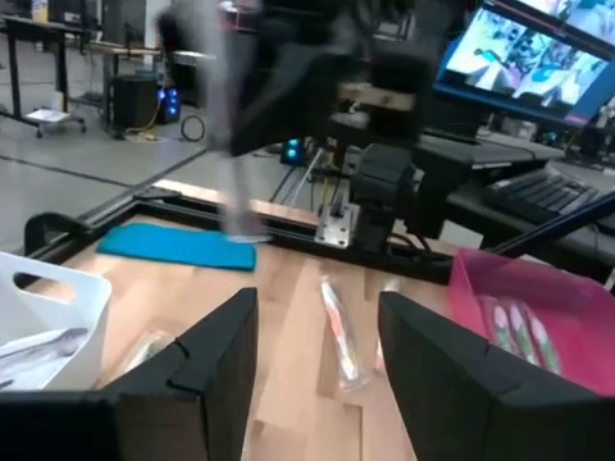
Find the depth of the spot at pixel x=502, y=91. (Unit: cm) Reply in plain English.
Relative to the camera, the spot at pixel x=502, y=91 sits at a depth of 96.1 cm.
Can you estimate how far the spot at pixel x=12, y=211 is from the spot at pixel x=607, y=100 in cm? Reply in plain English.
Between the spot at pixel x=607, y=100 and the spot at pixel x=12, y=211, the distance is 276.0 cm.
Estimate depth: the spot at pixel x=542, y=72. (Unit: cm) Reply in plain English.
The spot at pixel x=542, y=72 sits 96.9 cm from the camera.
